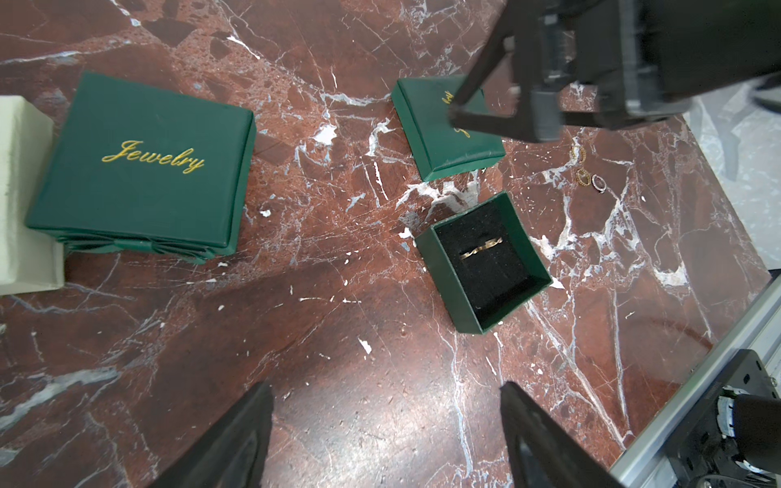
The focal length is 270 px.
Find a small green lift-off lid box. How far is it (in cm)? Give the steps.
Position in the image: (482, 262)
Endpoints: (438, 289), (530, 243)
Apparent size = √((530 - 438)² + (289 - 243)²) = 103 px
Actual size ≈ 8.7 cm
Distance = focal length · actual size / apparent size = 270 · 8.7 / 103 = 22.8 cm
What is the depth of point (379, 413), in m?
0.188
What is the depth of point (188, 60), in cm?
20.3
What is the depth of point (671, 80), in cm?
12.4
